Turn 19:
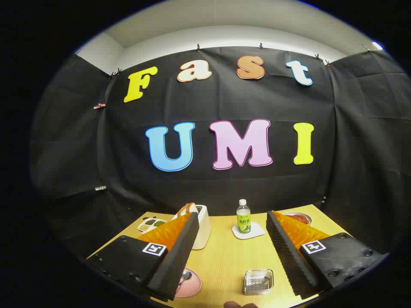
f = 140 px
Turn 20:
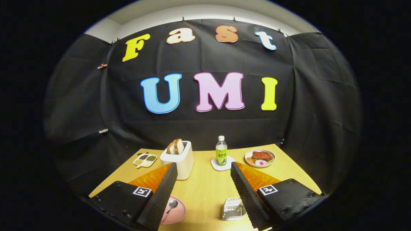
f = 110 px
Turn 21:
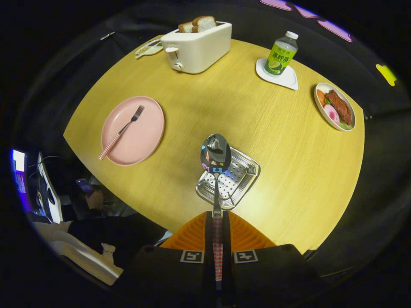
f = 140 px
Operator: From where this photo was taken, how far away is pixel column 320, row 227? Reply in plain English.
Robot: That's 24.2 centimetres.
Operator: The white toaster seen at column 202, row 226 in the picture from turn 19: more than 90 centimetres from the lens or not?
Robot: No.
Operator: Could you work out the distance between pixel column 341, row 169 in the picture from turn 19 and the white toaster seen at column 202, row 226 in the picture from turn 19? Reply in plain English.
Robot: approx 96.0 centimetres
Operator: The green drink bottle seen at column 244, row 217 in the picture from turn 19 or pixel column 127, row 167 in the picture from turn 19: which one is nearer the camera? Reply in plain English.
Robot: The green drink bottle seen at column 244, row 217 in the picture from turn 19 is in front.
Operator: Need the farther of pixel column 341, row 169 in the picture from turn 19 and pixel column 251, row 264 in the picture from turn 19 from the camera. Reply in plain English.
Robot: Pixel column 341, row 169 in the picture from turn 19 is further away.
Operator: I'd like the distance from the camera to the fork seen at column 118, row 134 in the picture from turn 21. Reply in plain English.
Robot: I'd estimate 32.2 centimetres.
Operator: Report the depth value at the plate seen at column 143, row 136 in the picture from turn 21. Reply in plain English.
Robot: The plate seen at column 143, row 136 in the picture from turn 21 sits about 33.1 centimetres away.
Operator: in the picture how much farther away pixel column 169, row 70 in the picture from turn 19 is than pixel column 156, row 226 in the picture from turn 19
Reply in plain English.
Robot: 12.1 centimetres farther.
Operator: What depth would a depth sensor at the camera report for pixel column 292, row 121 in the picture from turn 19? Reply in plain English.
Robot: 70.7 centimetres, roughly.
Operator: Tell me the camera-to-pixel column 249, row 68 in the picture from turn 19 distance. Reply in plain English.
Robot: Roughly 71.8 centimetres.
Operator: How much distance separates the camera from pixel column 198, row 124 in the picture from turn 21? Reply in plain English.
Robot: 33.0 centimetres or so.
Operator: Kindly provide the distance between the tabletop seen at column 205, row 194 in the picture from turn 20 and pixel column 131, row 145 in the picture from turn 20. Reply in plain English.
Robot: 86.5 centimetres or so.
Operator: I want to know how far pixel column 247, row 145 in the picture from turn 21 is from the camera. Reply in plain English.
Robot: Looks like 30.8 centimetres.
